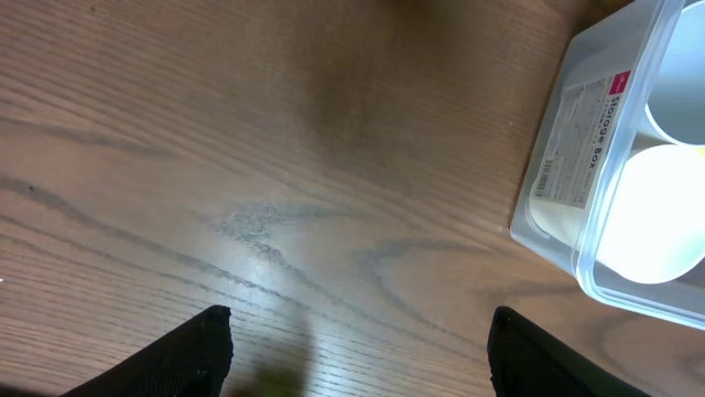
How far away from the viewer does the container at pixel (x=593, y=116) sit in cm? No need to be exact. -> 20 cm.
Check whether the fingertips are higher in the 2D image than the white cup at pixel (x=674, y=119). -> No.
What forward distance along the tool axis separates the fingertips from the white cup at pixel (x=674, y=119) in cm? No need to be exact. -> Approximately 14 cm.
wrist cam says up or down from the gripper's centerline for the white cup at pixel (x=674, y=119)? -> That's a move up.
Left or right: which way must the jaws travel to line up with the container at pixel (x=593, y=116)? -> From what I can see, right.
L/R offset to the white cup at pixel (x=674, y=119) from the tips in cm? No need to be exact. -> Probably 19 cm right.
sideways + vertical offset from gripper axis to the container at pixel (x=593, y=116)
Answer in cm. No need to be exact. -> The gripper should go 13 cm right and 3 cm up.
